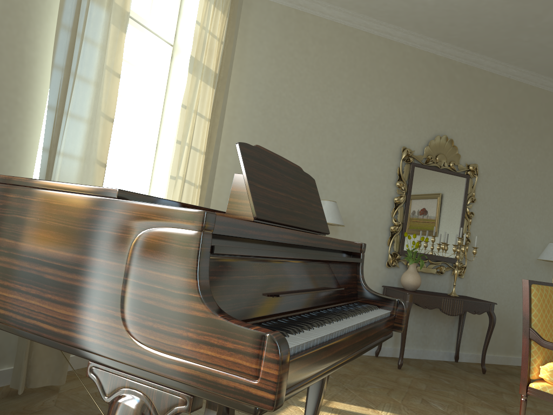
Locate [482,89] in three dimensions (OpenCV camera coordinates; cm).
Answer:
(249, -143, 579)

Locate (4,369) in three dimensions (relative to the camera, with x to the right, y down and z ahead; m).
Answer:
(-1.62, 0.97, 2.85)

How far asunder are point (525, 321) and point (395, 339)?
2.18 meters

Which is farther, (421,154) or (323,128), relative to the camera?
(421,154)

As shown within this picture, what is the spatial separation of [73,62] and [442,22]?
150 inches

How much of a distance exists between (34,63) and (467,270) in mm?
4944

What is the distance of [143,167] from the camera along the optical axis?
4.23 metres

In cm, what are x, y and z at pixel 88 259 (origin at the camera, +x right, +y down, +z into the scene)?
(-50, 14, 127)

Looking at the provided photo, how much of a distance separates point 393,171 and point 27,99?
3774 millimetres

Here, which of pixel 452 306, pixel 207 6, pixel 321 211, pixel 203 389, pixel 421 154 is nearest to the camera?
pixel 203 389

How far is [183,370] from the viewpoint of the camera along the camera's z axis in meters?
1.11

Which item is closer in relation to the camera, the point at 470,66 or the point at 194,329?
the point at 194,329

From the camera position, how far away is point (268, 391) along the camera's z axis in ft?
3.32

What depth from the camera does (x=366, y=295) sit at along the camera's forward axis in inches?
94.5

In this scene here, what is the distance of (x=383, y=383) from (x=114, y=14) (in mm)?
3582

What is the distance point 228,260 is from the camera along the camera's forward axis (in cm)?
129

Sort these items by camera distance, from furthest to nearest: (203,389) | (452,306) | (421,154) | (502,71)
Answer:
1. (502,71)
2. (421,154)
3. (452,306)
4. (203,389)

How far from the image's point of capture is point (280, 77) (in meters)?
4.92

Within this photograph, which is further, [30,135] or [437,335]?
[437,335]

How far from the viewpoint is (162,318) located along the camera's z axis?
1.15 meters

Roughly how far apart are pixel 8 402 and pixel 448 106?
5.11 metres

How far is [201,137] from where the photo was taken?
4087mm

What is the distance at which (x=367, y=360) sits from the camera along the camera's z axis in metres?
4.98
